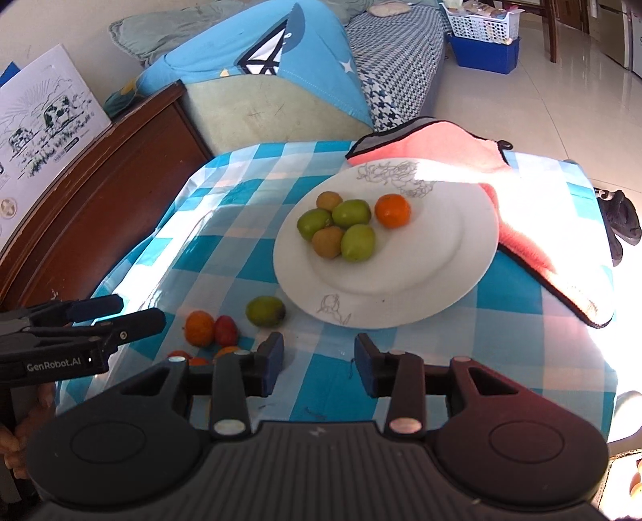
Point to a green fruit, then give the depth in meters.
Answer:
[265,311], 0.232 meters

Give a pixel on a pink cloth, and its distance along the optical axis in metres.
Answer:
(521,224), 0.197 metres

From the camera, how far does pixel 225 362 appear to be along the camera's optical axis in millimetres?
87

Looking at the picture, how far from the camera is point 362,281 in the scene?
9.37 inches

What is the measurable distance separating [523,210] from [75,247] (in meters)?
0.530

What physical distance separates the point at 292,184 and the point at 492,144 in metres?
0.264

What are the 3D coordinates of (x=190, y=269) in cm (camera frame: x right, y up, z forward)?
(-15.2, 0.0, 33.7)

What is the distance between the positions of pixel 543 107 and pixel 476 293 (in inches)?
50.03

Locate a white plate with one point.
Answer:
(433, 256)

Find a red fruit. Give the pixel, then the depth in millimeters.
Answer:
(226,330), 241 millimeters

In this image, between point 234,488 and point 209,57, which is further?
point 209,57

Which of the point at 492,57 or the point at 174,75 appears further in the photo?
the point at 492,57

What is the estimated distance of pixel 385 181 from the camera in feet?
0.998

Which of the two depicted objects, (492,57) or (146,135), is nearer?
(146,135)

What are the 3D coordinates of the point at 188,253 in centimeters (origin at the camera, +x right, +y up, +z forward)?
(-16.5, 2.1, 35.9)

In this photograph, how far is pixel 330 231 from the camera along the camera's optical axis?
254 millimetres

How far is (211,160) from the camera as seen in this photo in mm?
505

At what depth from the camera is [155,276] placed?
0.357 m

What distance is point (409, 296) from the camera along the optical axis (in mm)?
208

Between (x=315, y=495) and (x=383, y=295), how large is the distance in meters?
0.187

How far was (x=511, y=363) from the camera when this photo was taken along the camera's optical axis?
0.165 m
